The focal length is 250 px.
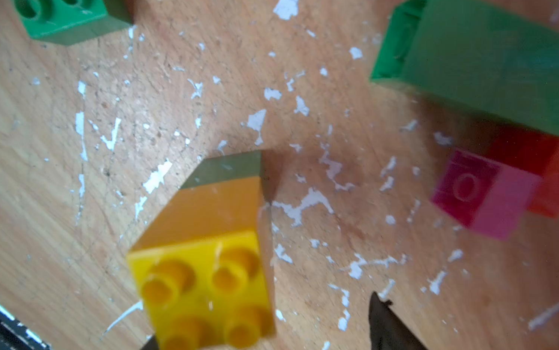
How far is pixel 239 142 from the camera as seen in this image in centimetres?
12.8

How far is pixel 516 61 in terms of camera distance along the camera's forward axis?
0.093 m

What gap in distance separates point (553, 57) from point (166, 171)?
17.1 centimetres

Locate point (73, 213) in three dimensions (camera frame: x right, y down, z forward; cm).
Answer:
(-11.0, 1.9, 13.6)

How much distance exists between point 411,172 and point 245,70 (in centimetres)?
10.0

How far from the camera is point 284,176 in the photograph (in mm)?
134

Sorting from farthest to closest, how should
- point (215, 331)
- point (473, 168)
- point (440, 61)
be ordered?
point (473, 168), point (440, 61), point (215, 331)

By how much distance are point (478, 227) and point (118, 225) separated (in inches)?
7.14

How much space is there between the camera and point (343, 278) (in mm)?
156

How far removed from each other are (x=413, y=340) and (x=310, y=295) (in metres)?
0.091

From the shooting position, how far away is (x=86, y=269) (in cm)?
14.7

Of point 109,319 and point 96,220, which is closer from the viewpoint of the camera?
point 96,220

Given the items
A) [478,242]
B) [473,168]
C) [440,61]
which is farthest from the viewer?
[478,242]

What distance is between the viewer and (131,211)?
0.137 metres

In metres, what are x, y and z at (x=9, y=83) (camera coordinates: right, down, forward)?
(-0.123, -0.039, 0.116)

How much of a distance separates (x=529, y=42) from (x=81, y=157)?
0.649ft

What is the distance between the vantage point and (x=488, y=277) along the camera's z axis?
160 mm

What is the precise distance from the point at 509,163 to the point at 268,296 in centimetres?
13.5

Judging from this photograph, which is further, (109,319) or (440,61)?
(109,319)

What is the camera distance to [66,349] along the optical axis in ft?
0.540

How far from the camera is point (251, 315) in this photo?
60 millimetres

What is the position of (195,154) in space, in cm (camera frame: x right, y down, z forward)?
(-4.3, -1.0, 12.9)

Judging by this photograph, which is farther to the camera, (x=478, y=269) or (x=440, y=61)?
(x=478, y=269)
